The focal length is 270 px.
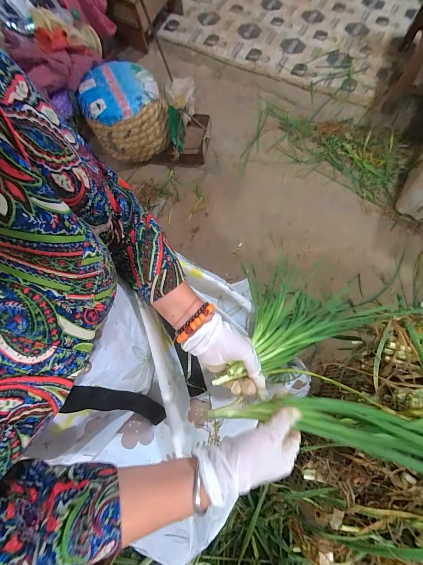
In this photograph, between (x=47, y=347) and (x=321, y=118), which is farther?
(x=321, y=118)

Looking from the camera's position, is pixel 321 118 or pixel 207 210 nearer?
pixel 207 210

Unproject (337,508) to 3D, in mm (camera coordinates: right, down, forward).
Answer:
(193, 345, 407)

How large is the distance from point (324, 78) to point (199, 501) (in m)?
1.820

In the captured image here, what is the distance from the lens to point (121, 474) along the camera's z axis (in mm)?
295

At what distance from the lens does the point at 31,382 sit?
0.214m

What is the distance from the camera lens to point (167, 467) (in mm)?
295

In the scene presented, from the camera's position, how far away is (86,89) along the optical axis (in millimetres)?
1019

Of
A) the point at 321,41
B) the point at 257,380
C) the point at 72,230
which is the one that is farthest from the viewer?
the point at 321,41

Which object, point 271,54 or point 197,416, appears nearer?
point 197,416

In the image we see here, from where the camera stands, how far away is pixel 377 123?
4.105 feet

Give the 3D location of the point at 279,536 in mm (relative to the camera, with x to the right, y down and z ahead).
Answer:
(169, 628, 661)

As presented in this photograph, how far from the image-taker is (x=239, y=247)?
102.2cm

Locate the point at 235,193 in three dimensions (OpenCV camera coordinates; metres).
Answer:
(0.103, -0.382, 1.141)

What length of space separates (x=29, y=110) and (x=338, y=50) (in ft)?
6.476

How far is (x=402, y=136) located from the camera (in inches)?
49.05

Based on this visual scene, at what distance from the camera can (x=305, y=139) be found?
124.3 cm

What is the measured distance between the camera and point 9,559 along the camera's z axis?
0.212 meters

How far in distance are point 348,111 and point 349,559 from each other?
1.605 m

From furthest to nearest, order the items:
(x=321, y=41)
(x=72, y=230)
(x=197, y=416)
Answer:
1. (x=321, y=41)
2. (x=197, y=416)
3. (x=72, y=230)

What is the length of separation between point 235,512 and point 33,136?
89.0cm

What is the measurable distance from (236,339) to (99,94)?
3.634 feet

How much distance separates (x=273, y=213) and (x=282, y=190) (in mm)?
133
